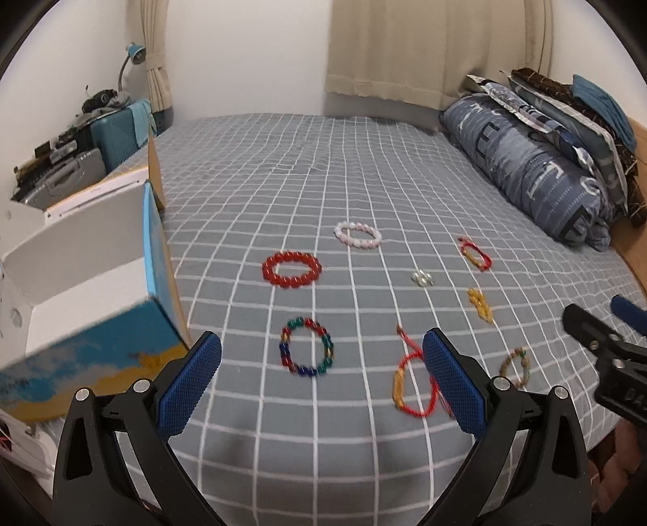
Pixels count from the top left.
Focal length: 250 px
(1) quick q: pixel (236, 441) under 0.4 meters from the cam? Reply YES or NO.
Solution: YES
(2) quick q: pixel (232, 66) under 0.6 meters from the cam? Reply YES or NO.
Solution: NO
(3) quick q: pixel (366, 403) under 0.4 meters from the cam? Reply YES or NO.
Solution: YES
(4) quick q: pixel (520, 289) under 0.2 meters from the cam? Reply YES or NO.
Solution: NO
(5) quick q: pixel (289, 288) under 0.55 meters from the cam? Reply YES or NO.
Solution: YES
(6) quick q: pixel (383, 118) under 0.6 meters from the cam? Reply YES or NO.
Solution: NO
